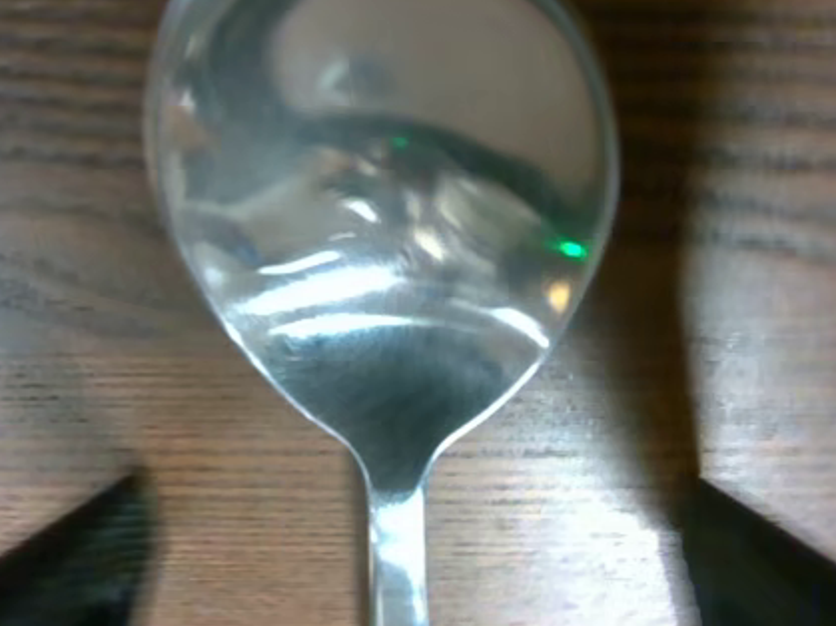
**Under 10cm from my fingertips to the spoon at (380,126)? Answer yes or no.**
Yes.

